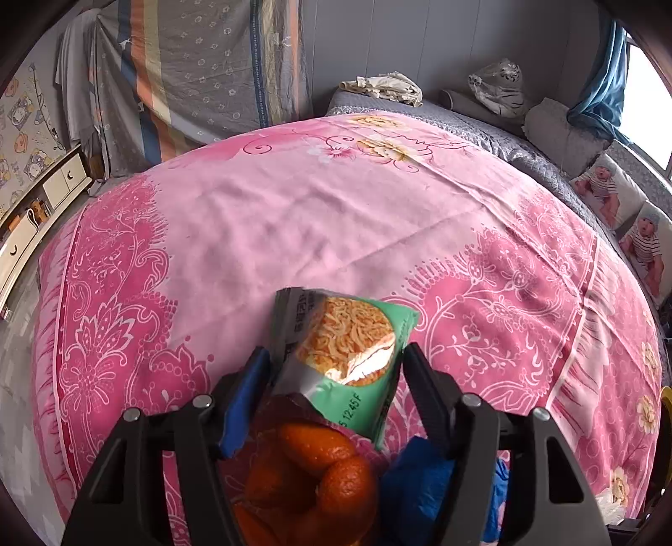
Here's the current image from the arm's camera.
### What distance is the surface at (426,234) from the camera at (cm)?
~20.3 cm

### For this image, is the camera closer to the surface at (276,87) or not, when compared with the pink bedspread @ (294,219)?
Nope

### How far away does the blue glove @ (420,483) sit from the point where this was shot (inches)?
~2.8 in

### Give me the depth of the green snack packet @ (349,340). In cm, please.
~9.8 cm

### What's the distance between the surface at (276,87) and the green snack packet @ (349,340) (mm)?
~1613 mm

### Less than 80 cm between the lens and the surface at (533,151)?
Nope

